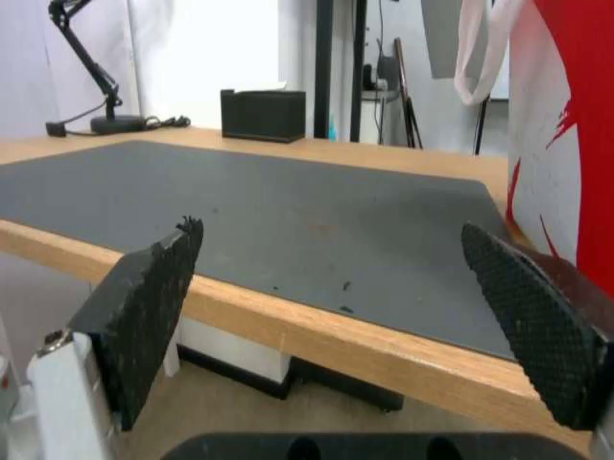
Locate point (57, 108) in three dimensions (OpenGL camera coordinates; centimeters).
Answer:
(-96.0, 35.9, -118.9)

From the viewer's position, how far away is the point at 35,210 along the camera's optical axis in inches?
16.39

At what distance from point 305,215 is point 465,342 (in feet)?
0.759

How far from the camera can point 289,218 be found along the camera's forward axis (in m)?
0.393

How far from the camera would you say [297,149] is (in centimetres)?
74.7

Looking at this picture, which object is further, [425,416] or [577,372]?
[425,416]

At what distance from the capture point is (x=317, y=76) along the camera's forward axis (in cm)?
100.0

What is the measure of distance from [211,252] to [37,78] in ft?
4.163

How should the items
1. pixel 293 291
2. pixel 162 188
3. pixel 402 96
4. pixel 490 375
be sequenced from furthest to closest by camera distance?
1. pixel 402 96
2. pixel 162 188
3. pixel 293 291
4. pixel 490 375

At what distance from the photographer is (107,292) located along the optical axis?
0.083 meters

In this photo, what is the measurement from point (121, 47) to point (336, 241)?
1.067 m

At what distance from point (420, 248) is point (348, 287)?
4.17 inches

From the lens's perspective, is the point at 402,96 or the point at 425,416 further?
the point at 402,96

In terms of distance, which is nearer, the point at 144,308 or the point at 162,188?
the point at 144,308

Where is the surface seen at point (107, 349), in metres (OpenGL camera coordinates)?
(-0.046, -0.020, -0.072)

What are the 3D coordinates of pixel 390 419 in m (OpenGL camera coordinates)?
(0.310, -0.529, -1.175)

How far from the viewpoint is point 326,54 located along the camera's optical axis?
0.964 m

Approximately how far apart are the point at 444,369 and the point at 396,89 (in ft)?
9.311

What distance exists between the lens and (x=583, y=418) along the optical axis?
0.242ft

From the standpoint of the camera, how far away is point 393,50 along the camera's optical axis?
2855mm

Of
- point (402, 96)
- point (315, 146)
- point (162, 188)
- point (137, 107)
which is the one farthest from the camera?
point (402, 96)

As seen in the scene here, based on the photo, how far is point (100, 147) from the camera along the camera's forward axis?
2.315ft

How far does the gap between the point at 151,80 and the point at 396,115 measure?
2386mm
